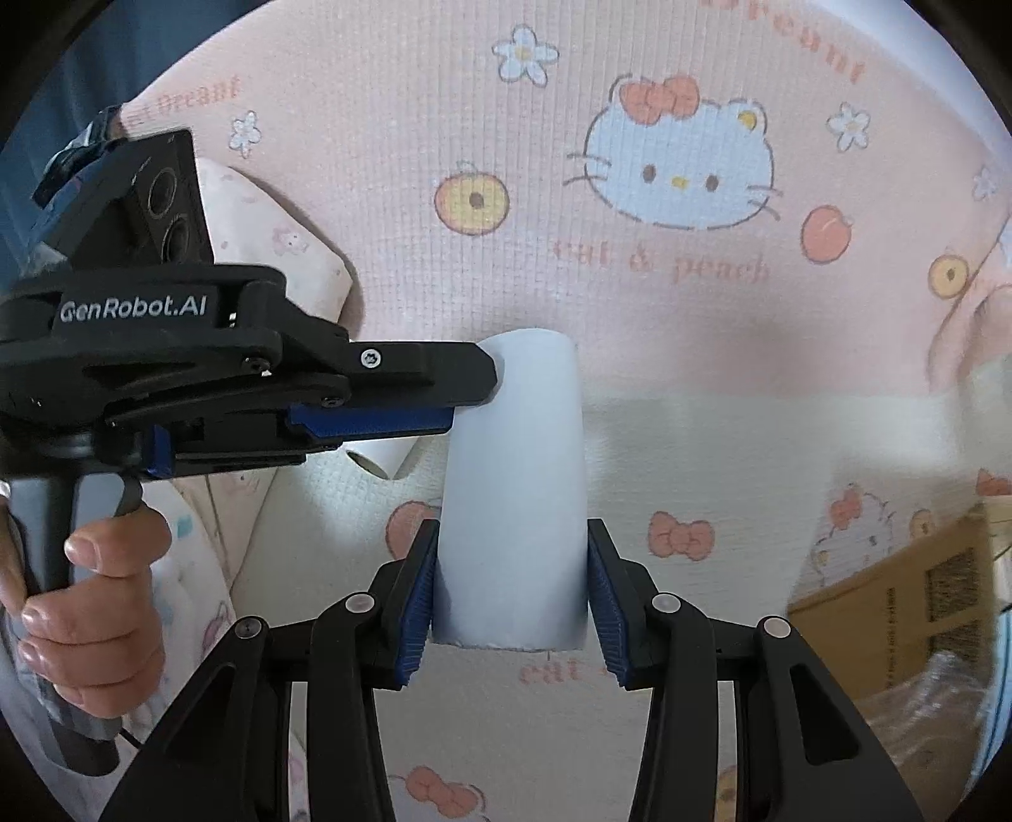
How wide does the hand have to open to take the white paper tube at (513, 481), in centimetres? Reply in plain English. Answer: From the image, the width of the white paper tube at (513, 481) is estimated at 4.4 centimetres.
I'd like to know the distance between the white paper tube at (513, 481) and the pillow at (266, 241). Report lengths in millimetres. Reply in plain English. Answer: The direct distance between the white paper tube at (513, 481) and the pillow at (266, 241) works out to 338 millimetres.
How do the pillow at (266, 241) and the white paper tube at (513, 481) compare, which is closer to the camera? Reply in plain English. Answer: In this photo, of the pillow at (266, 241) and the white paper tube at (513, 481), the one closer to the camera is the white paper tube.
